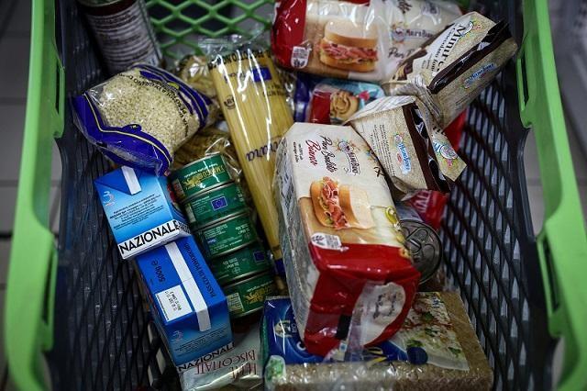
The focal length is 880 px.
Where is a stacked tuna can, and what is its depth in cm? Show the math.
Pixel: (225, 232)
Endpoints: (195, 161), (258, 309)
Span in the image = sqrt((258 - 195)**2 + (309 - 161)**2) = 161 px
True span ~ 16.9 cm
Depth = focal length * true span / span in the image = 880 * 16.9 / 161 = 92.4 cm
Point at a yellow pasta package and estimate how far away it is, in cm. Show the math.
Pixel: (254, 124)
Endpoints: (243, 49), (276, 258)
Span in the image = sqrt((276 - 243)**2 + (258 - 49)**2) = 212 px
True span ~ 23.7 cm
Depth = focal length * true span / span in the image = 880 * 23.7 / 212 = 98.4 cm
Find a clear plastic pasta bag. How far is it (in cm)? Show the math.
Pixel: (143, 116)
Endpoints: (75, 119), (216, 114)
Span in the image = sqrt((216 - 75)**2 + (119 - 114)**2) = 141 px
True span ~ 14.7 cm
Depth = focal length * true span / span in the image = 880 * 14.7 / 141 = 91.7 cm
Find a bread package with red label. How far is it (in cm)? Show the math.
Pixel: (340, 237)
Endpoints: (316, 125), (362, 343)
Span in the image = sqrt((362 - 316)**2 + (343 - 125)**2) = 223 px
True span ~ 20.3 cm
Depth = focal length * true span / span in the image = 880 * 20.3 / 223 = 80.1 cm
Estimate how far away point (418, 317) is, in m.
0.86
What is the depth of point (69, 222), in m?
0.78
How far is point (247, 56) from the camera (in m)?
1.00
